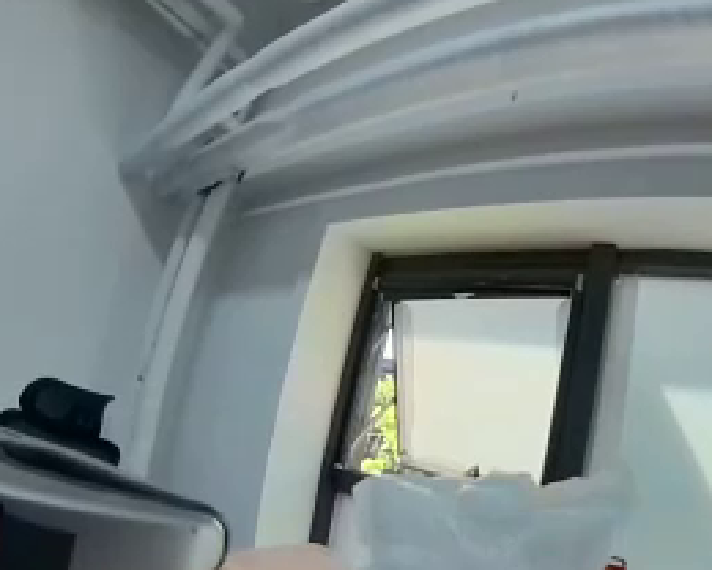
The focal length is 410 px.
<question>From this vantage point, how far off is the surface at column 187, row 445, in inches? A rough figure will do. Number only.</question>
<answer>70</answer>
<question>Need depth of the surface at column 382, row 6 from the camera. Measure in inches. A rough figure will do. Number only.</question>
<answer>35</answer>
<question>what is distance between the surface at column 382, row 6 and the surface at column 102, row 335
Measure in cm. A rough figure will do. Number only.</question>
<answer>182</answer>
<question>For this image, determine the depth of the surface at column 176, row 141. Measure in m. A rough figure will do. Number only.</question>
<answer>1.70</answer>
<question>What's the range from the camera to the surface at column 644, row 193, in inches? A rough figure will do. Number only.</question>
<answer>33</answer>
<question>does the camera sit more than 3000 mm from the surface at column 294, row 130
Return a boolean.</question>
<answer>false</answer>
